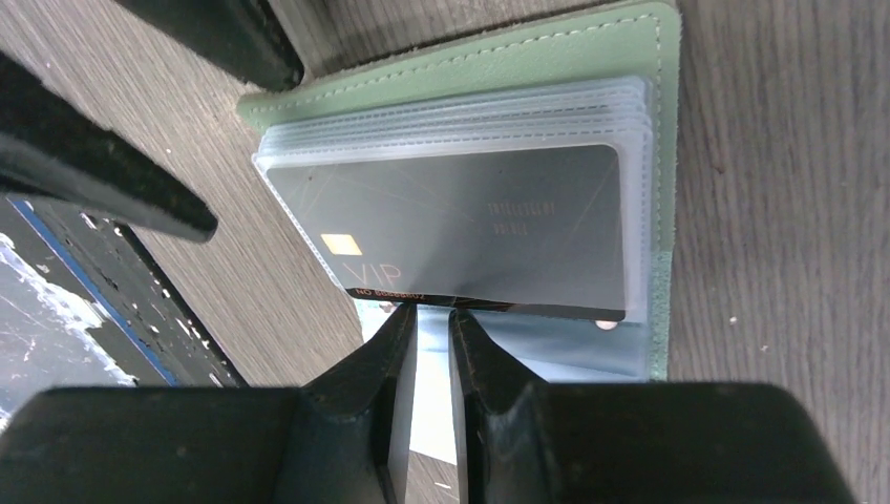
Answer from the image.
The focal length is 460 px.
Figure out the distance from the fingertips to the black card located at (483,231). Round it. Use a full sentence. The distance from the fingertips to the black card located at (483,231) is 5 centimetres.
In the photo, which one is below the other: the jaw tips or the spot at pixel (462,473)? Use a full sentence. The spot at pixel (462,473) appears below the jaw tips in the photo.
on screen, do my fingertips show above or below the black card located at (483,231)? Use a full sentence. In the shot, the fingertips are below the black card located at (483,231).
